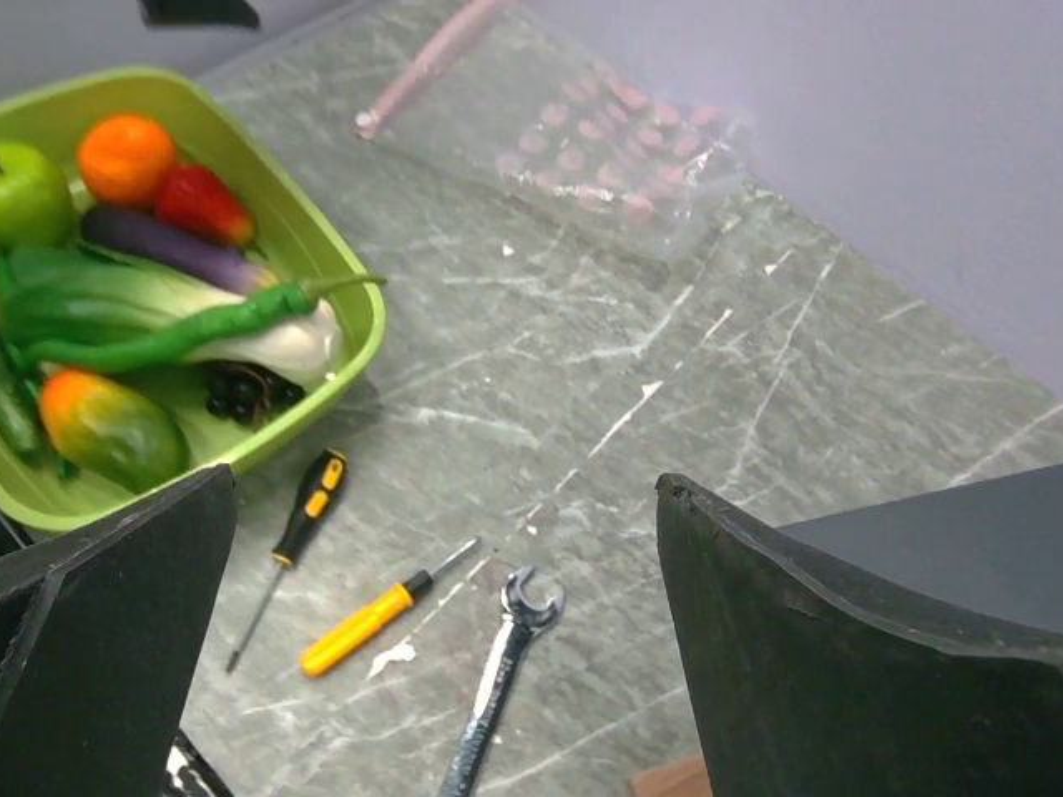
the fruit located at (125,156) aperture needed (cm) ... 7.3
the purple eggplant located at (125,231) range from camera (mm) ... 544
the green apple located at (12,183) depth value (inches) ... 21.0
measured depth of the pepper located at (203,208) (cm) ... 57.4
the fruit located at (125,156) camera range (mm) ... 570
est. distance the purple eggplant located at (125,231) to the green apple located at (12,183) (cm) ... 8.8
